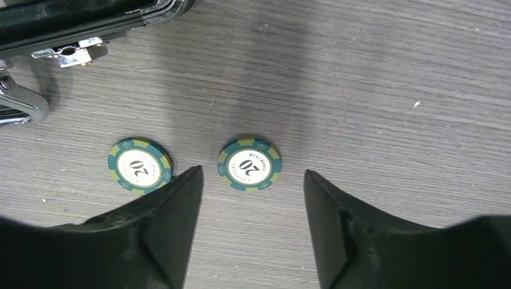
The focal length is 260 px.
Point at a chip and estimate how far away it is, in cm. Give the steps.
Location: (249, 165)
Endpoints: (217, 164), (281, 164)
Size in pixels = 281 - 217 = 64 px
Real size ≈ 4.0 cm
Distance from the camera = focal length × real size / size in pixels = 260 × 4.0 / 64 = 16.2 cm
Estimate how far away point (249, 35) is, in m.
0.126
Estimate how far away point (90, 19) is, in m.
0.089
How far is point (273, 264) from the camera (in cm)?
22.0
